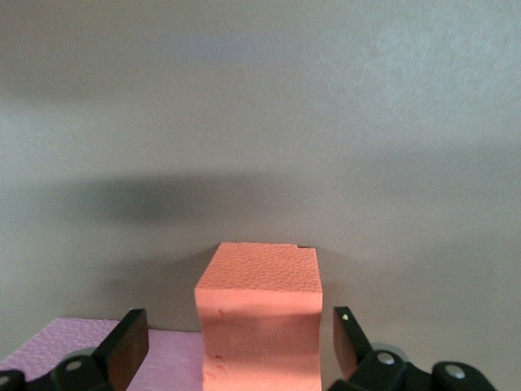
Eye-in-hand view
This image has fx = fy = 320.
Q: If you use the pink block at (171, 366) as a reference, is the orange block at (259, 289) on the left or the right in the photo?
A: Right
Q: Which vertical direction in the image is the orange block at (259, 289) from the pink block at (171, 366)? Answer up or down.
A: Up
